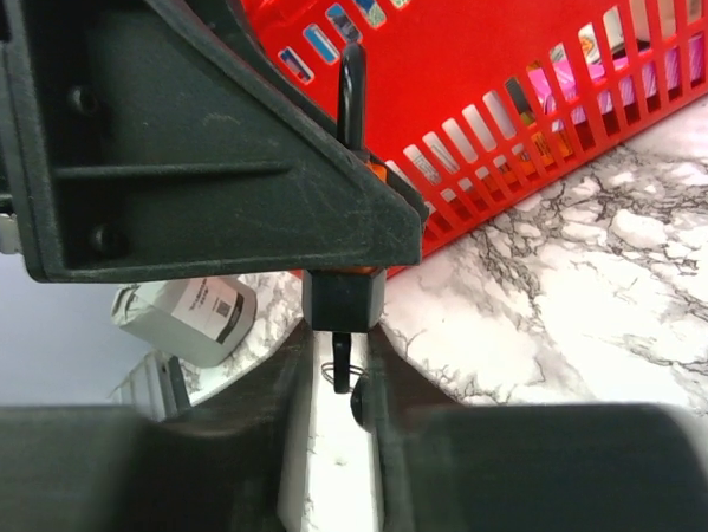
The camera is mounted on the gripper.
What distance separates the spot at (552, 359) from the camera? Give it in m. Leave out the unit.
0.282
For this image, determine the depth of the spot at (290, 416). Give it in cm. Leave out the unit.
8.4
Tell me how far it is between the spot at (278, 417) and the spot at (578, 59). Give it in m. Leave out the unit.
0.294
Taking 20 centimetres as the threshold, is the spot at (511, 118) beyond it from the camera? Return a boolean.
true
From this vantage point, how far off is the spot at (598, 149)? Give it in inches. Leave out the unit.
13.2
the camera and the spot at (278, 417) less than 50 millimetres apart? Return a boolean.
false
